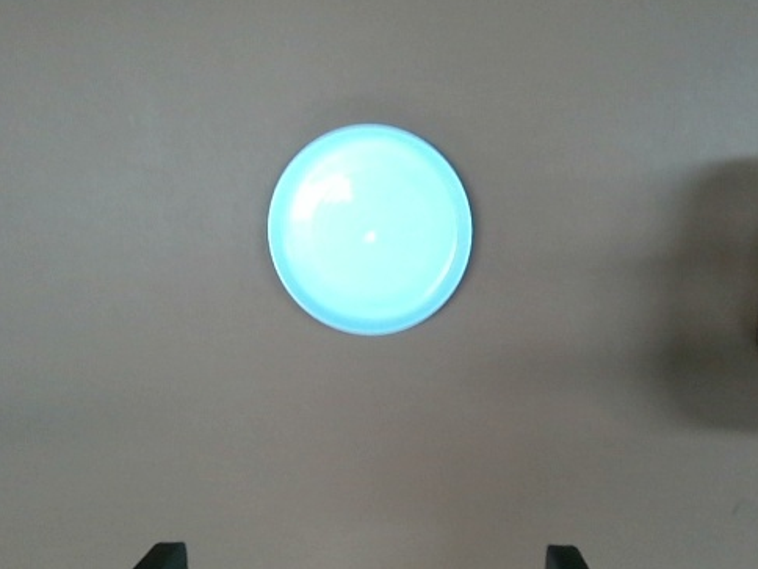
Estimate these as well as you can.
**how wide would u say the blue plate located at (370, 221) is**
Approximately 18.5 centimetres.

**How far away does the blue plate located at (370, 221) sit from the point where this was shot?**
It's about 55.7 centimetres away.

